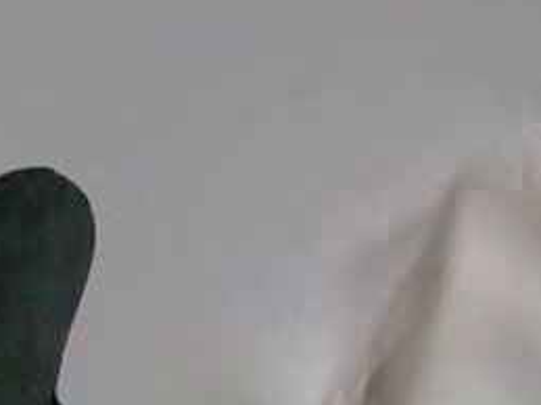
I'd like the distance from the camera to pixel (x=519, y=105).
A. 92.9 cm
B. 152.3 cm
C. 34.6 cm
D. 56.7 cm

C. 34.6 cm

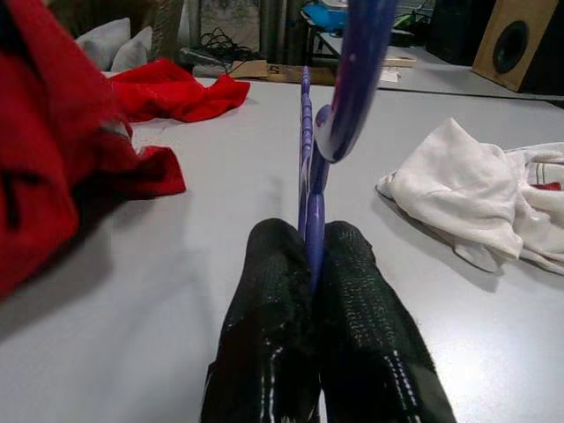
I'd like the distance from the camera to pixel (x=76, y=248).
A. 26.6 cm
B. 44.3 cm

A. 26.6 cm

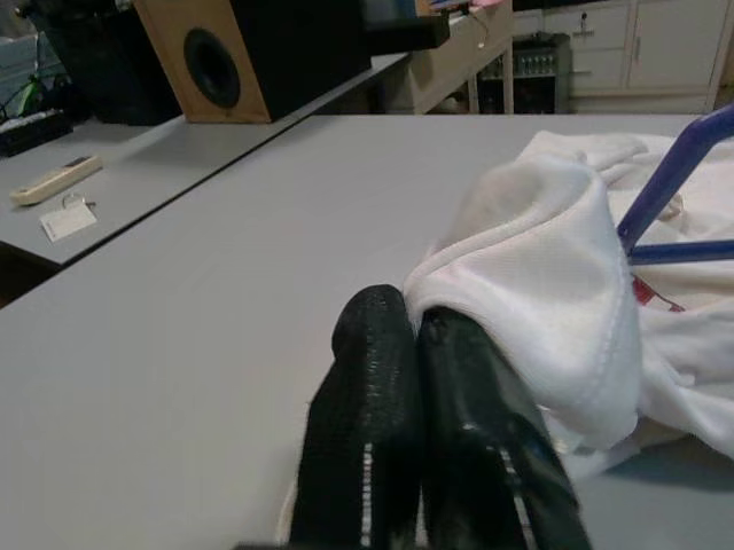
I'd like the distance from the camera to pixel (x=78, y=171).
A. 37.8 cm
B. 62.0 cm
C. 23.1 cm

B. 62.0 cm

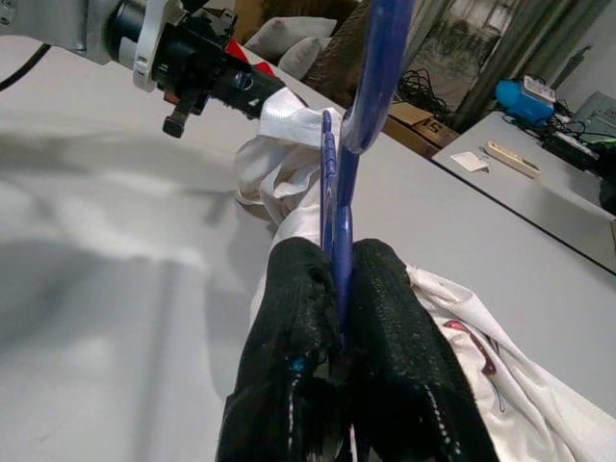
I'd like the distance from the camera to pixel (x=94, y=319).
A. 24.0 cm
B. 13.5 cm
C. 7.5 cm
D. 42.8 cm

A. 24.0 cm

